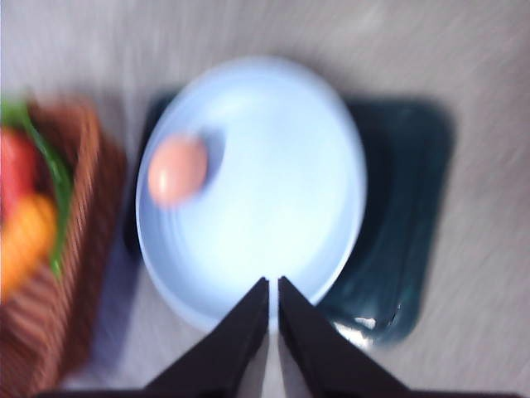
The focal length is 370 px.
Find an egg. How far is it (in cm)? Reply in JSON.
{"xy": [179, 162], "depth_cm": 29.0}
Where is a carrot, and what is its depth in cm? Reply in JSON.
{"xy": [30, 228], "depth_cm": 35.9}
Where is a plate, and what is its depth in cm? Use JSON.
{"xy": [277, 211], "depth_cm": 27.9}
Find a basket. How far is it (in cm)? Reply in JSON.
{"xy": [67, 308], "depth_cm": 31.1}
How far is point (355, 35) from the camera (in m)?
0.266
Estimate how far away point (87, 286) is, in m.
0.341
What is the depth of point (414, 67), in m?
0.244
